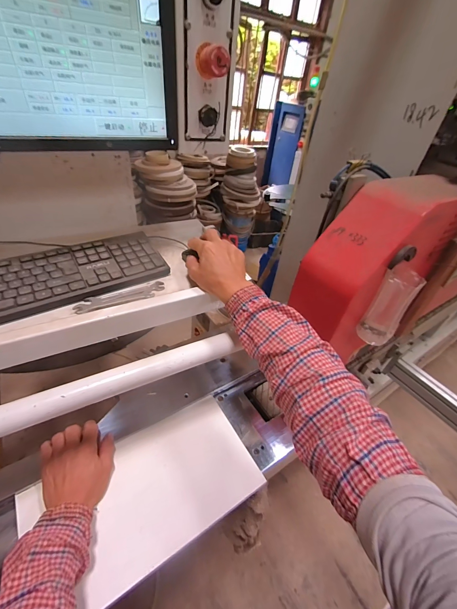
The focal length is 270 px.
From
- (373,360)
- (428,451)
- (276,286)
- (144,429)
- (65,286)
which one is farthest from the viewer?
(428,451)

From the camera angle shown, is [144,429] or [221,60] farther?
[144,429]

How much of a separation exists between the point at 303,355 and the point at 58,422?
1368 mm

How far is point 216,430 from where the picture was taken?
0.54 meters

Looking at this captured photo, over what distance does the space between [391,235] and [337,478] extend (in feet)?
1.17

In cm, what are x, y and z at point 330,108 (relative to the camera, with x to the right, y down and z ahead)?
(26.1, -50.1, 69.7)

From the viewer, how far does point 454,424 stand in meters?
0.80

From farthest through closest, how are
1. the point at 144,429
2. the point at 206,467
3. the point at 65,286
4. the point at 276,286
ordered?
the point at 276,286 > the point at 144,429 > the point at 206,467 > the point at 65,286

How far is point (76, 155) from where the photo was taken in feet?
1.59

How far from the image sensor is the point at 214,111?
449 mm

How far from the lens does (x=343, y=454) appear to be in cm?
28.0

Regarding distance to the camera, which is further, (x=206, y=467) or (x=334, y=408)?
(x=206, y=467)

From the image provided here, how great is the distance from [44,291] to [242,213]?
7.061ft

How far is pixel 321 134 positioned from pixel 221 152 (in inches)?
78.65

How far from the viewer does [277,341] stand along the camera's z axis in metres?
0.38

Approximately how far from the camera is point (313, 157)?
31.24 inches

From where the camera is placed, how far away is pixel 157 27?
36.2 cm

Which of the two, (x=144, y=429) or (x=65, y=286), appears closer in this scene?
(x=65, y=286)

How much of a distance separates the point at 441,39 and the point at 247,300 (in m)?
0.61

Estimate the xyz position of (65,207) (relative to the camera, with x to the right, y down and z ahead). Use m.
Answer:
(-0.317, -0.189, 0.529)

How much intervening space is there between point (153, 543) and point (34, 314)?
0.38 meters

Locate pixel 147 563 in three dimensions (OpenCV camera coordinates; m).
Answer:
(-0.114, 0.367, 0.386)

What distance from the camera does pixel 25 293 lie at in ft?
1.35
